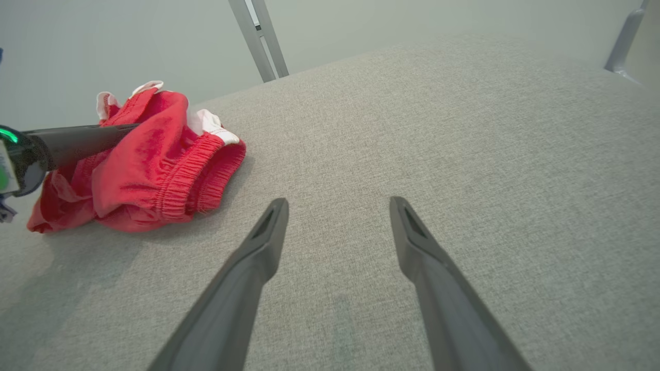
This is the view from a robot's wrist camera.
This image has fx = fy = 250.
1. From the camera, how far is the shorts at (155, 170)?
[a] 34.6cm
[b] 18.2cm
[b] 18.2cm
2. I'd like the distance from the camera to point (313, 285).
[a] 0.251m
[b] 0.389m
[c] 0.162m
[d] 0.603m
[c] 0.162m
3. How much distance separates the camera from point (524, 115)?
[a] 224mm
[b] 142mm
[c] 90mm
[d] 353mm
[a] 224mm
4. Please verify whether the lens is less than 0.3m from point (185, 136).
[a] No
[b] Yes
[b] Yes
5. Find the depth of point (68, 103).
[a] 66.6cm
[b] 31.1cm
[a] 66.6cm
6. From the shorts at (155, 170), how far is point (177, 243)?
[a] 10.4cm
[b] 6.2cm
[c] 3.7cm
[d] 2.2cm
[b] 6.2cm
